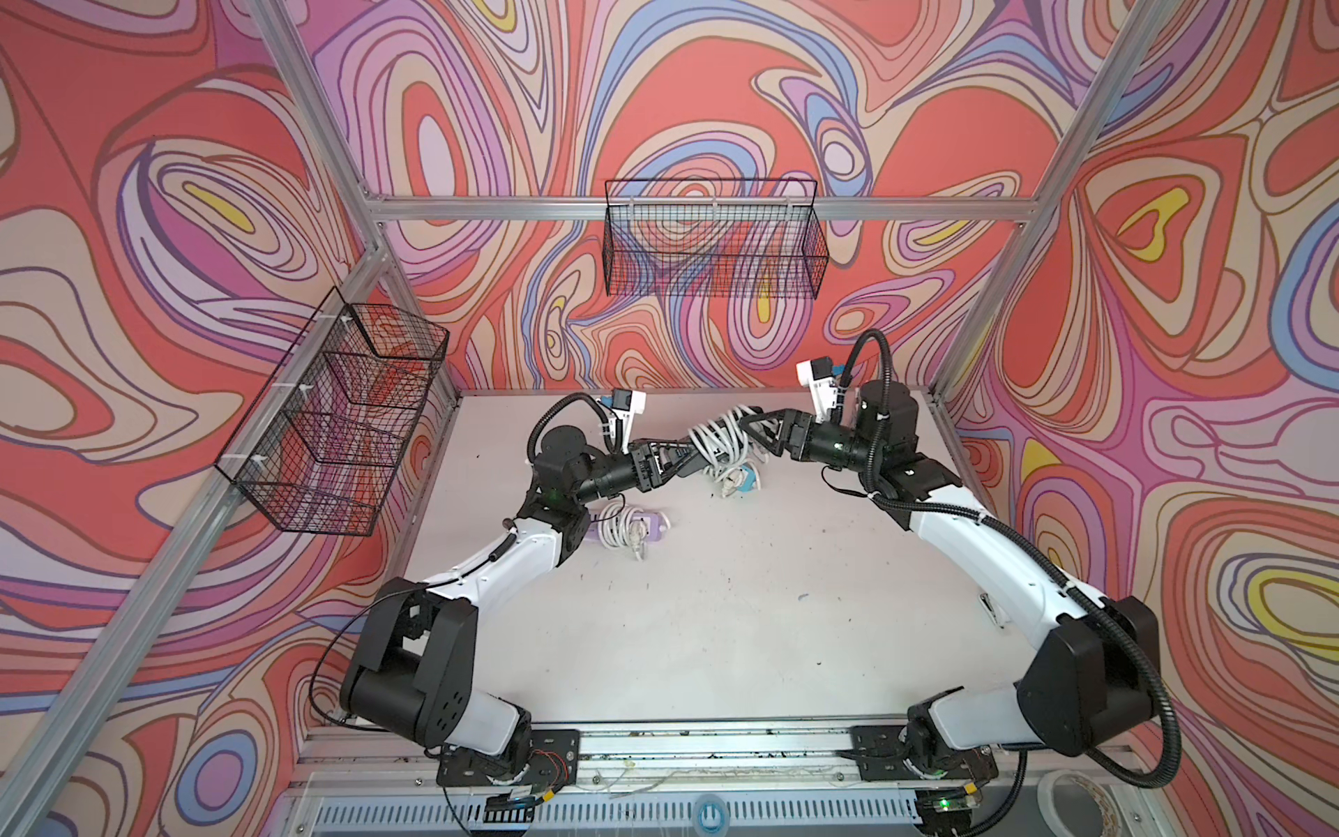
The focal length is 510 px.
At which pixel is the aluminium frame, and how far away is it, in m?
(131, 637), 0.498 m
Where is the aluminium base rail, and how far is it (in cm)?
(747, 781), 73.8 cm
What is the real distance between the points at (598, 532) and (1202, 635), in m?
0.85
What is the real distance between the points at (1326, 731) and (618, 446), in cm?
81.0
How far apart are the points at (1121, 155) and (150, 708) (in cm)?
143.1
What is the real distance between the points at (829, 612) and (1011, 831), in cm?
35.7
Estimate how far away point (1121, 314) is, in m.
0.76
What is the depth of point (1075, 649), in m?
0.41
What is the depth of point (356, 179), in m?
0.86
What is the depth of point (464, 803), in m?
0.71
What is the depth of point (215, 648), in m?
0.62
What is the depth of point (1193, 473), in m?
0.65
